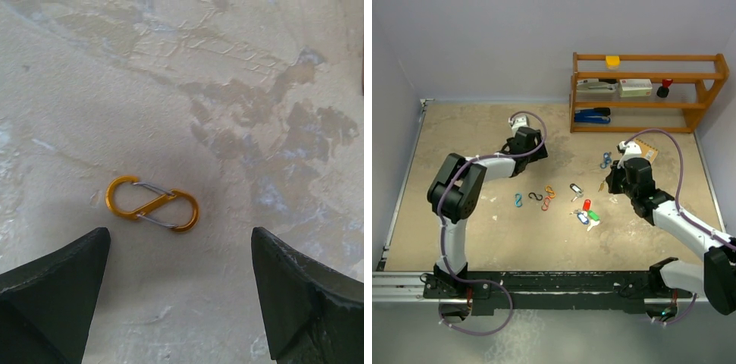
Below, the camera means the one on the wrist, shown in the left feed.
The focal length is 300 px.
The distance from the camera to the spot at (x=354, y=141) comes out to 20.5cm.
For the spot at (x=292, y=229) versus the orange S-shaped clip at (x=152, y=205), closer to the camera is the orange S-shaped clip at (x=152, y=205).
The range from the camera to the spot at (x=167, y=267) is 16.3cm.
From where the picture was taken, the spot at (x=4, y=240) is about 14.2cm away.
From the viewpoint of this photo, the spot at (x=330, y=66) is 20.3cm away.
